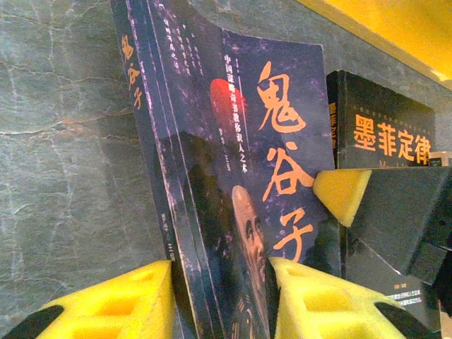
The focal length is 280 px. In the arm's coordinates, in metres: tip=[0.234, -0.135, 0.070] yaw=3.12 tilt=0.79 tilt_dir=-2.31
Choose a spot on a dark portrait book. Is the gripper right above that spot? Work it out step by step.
Dark portrait book: at (231, 105)
Spot straight below the gripper: (222, 271)
Gap right in the picture ~ 0.030 m
Gap up in the picture ~ 0.077 m
Picture right, in the arm's axes = (cos(yaw), sin(yaw)) = (cos(3.12), sin(3.12)) = (-1.000, 0.022)
Picture up, in the arm's axes = (-sin(yaw), cos(yaw)) = (-0.022, -1.000)
Move = gap right * picture right + gap up * picture up = 0.030 * (-1.000, 0.022) + 0.077 * (-0.022, -1.000) = (-0.032, -0.076) m
Goal = tip + move = (0.234, -0.135) + (-0.032, -0.076) = (0.202, -0.211) m
Distance to move = sqrt((-0.032)**2 + (-0.076)**2) = 0.082 m
Lined up (within 0.02 m)? 0.082 >= 0.02, so no
